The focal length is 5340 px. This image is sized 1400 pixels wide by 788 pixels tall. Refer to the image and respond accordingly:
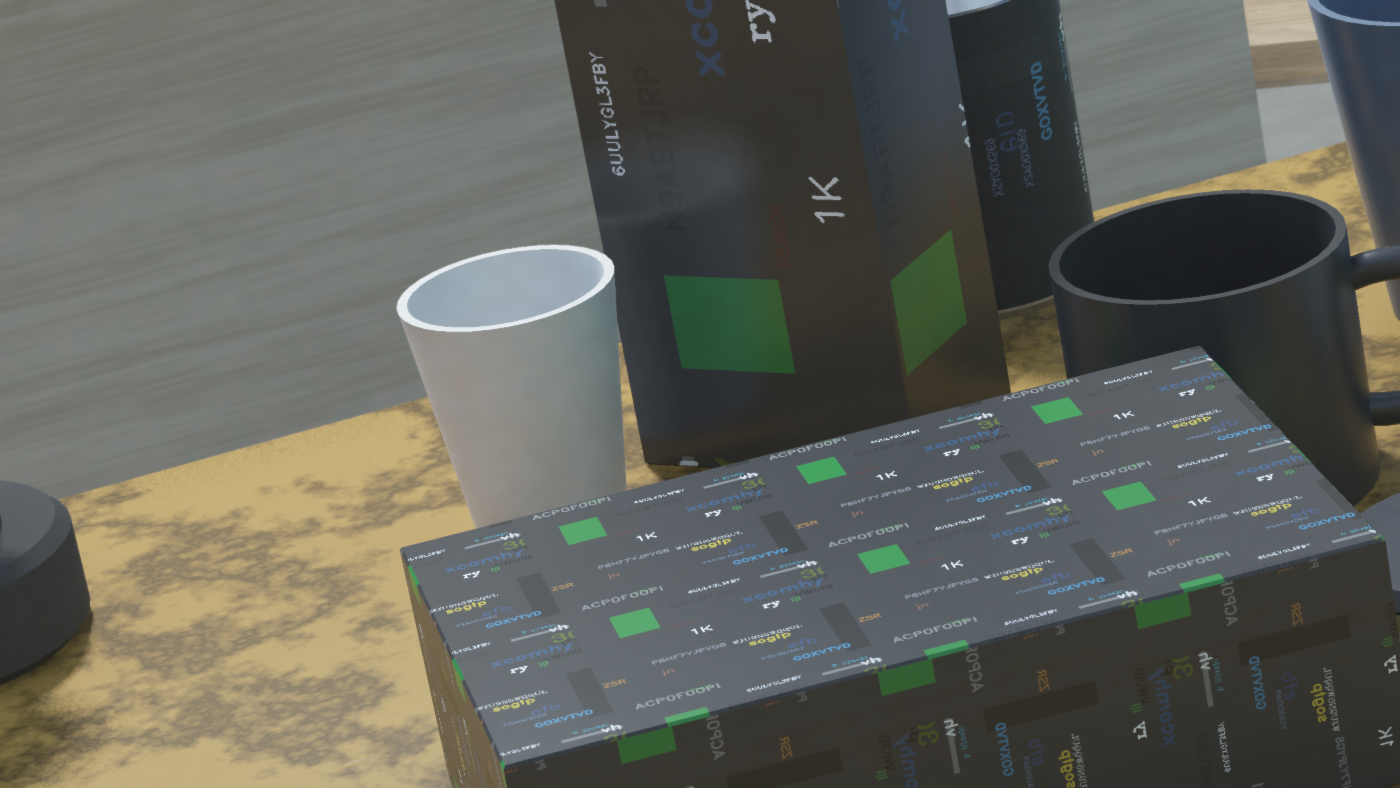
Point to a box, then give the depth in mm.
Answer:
(937,610), 1351 mm

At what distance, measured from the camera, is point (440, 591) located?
1.42 m

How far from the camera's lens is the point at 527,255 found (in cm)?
162.7

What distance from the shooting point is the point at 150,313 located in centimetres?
200.0

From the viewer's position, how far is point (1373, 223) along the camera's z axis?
164.2 cm

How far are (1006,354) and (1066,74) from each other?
0.09 meters

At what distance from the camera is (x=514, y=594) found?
1.41 m

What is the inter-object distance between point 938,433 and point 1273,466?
10.5 centimetres

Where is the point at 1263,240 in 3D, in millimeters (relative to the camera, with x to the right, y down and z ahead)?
(166, -45, 1570)

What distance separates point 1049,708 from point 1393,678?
0.299 ft

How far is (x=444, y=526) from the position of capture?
1.64 m

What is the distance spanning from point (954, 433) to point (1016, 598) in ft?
0.38

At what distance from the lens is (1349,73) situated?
1.61 metres

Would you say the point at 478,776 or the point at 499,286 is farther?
the point at 499,286

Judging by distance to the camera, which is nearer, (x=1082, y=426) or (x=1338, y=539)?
(x=1338, y=539)

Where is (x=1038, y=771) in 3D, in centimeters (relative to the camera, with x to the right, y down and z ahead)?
(8.5, 9.5, 134.5)

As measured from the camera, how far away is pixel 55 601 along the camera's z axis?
1593 millimetres

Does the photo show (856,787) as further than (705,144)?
No
